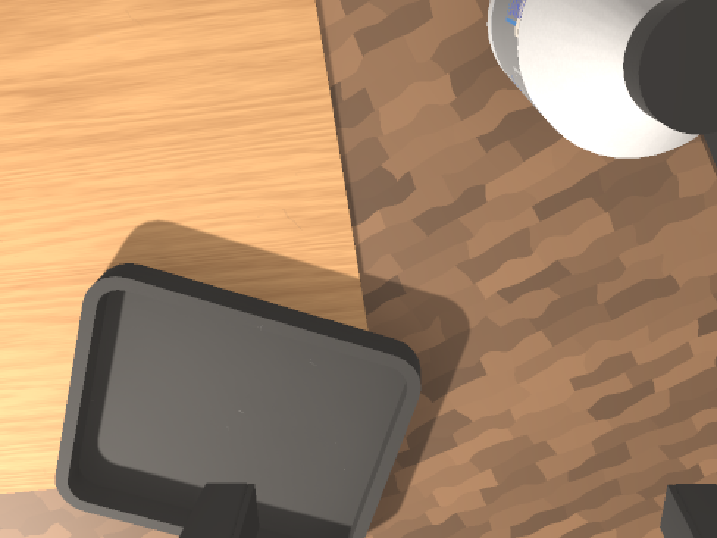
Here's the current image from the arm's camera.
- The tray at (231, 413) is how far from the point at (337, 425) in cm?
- Just about 5.7cm.
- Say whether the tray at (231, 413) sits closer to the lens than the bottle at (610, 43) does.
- No.
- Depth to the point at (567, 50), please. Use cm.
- I'd estimate 19.2cm.
